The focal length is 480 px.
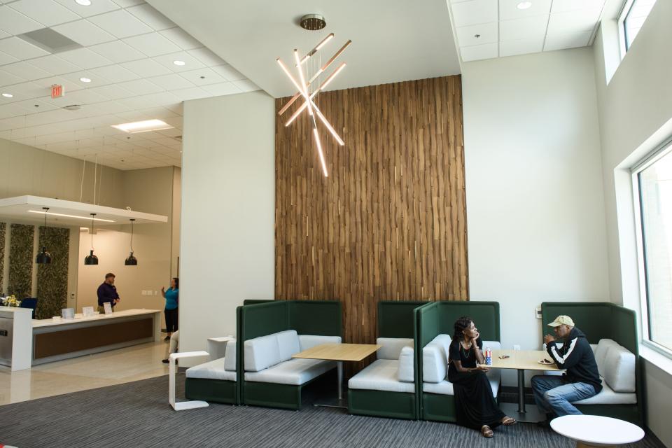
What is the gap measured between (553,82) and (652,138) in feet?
7.73

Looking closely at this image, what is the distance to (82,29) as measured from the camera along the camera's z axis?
18.8 feet

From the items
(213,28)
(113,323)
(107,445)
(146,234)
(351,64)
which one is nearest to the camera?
(107,445)

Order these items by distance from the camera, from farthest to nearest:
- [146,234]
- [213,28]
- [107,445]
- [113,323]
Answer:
1. [146,234]
2. [113,323]
3. [213,28]
4. [107,445]

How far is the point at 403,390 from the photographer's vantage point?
5.27m

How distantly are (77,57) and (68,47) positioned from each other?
26cm

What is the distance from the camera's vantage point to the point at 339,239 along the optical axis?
23.5 feet

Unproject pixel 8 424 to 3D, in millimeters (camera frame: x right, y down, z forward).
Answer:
(-3638, 2229, 5289)

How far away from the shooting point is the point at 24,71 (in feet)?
22.5

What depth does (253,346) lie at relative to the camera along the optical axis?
19.1 ft

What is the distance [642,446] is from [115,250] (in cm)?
1264

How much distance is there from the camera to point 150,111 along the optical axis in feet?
28.6

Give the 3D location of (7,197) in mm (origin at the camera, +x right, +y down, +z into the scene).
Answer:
(-7107, -583, 10289)

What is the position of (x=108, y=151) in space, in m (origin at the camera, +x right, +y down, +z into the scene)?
(-5.41, -1.73, 11.34)

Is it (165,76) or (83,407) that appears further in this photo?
(165,76)

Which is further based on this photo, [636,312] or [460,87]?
[460,87]

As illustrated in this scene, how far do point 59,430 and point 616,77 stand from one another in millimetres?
7228

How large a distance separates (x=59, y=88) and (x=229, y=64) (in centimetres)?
296

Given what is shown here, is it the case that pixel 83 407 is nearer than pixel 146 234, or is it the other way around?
pixel 83 407

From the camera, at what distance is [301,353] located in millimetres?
6020

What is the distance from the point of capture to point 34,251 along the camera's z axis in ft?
37.6

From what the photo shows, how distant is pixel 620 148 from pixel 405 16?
2786mm

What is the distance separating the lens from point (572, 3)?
530 centimetres
